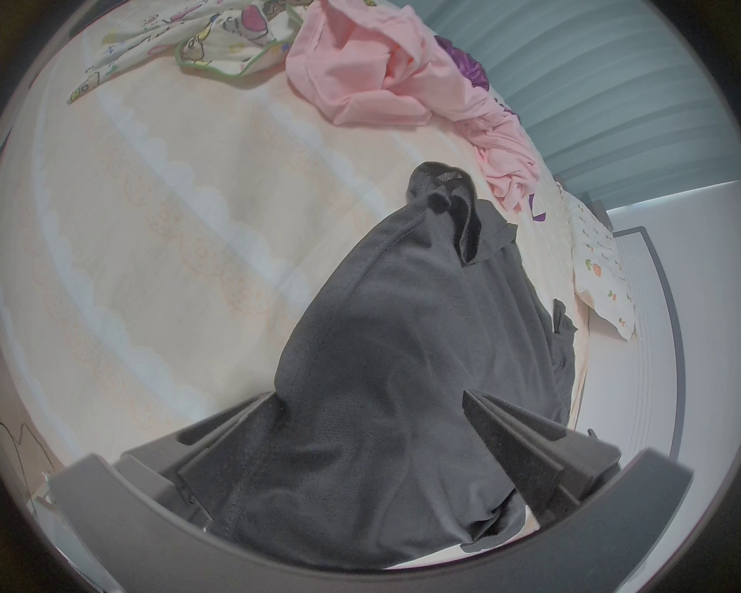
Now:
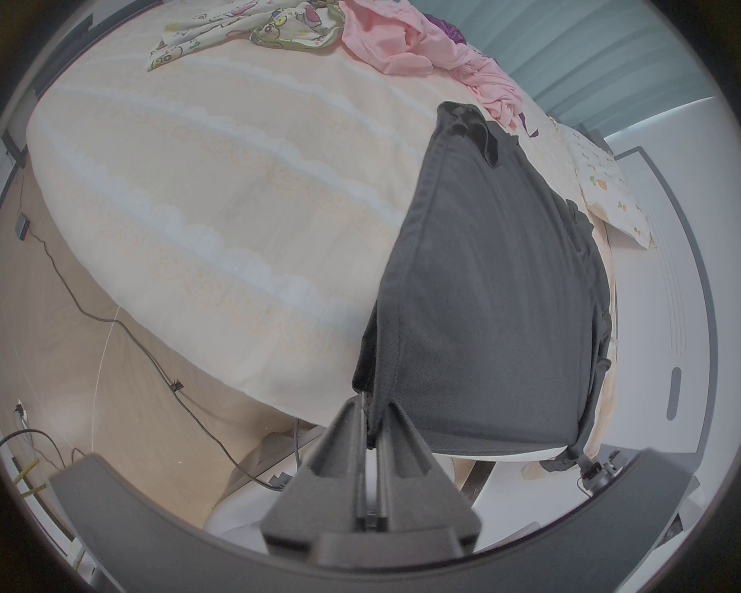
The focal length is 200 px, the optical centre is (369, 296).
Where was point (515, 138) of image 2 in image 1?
[514, 228]
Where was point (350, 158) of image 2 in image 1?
[189, 343]
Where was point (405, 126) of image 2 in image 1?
[319, 247]
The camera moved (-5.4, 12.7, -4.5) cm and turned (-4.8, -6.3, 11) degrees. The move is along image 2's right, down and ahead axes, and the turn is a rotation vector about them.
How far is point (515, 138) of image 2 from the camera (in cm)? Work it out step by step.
In image 1: (514, 228)
Lens distortion: too large to triangulate
Estimated depth: about 23.1 cm
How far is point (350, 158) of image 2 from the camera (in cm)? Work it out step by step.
In image 1: (189, 343)
Lens distortion: too large to triangulate
Estimated depth: about 12.5 cm
